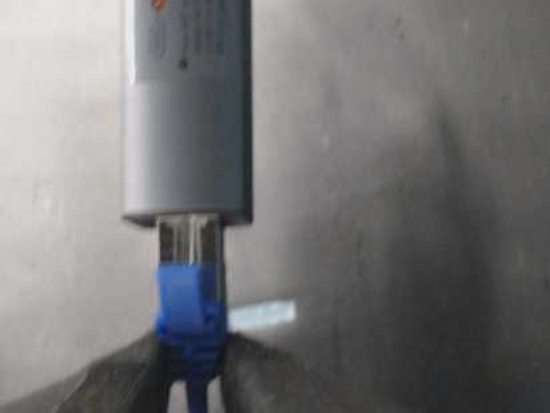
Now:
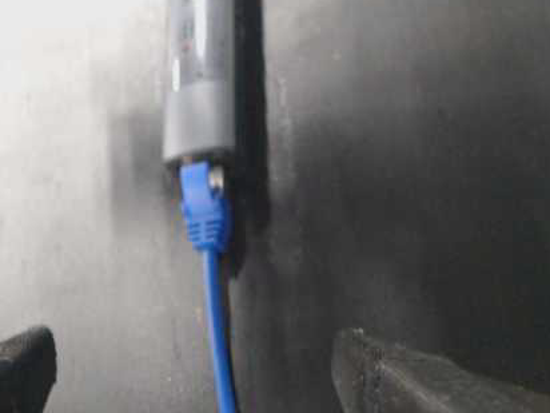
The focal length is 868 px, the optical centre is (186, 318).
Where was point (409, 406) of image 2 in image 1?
on the gripper
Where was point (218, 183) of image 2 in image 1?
moved
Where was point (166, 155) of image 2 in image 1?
moved
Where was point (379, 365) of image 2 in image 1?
on the gripper
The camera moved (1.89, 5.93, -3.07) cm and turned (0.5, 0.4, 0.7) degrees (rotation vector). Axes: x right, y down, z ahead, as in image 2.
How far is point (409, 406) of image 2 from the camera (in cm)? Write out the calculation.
In image 1: it moves with the camera, so can't triangulate
Depth ≈ 12.3 cm
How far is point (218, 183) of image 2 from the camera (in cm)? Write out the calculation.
In image 1: it moved, so can't triangulate
Depth ≈ 25.4 cm
